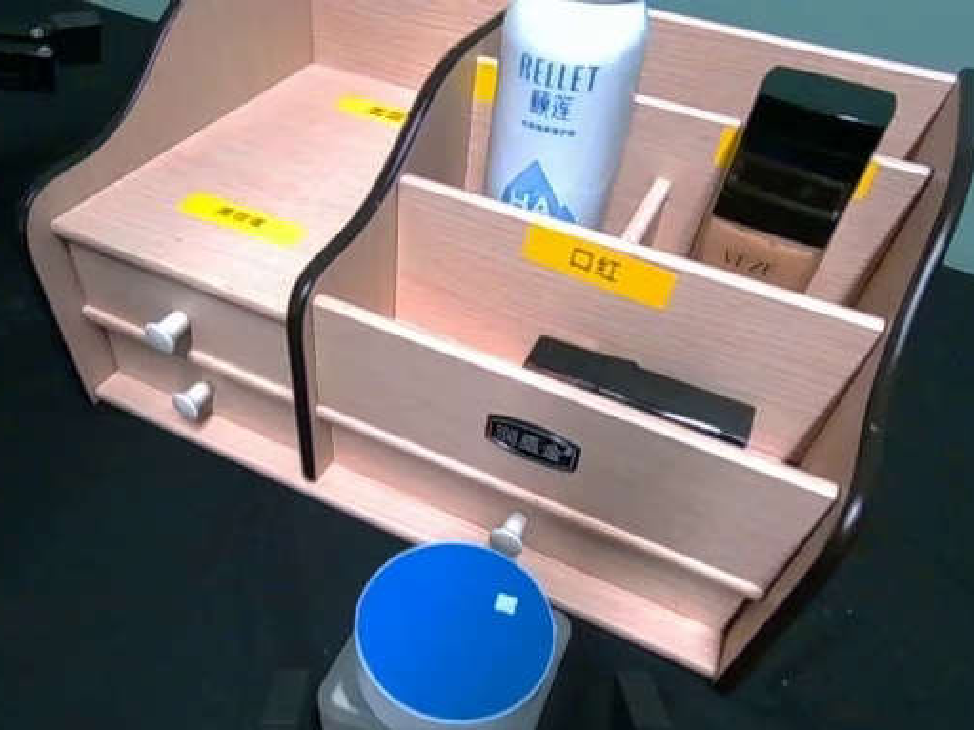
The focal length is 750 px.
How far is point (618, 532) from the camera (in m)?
0.238
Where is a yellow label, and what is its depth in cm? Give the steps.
Location: (568, 256)
Edge pixels: (526, 238), (671, 293)
Span in pixels = sqrt((671 - 526)**2 + (293 - 238)**2) = 155 px
Actual span ~ 4.9 cm
Depth = focal length * actual span / span in pixels = 750 * 4.9 / 155 = 23.7 cm
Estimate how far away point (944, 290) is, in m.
0.411
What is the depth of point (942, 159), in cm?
22.8
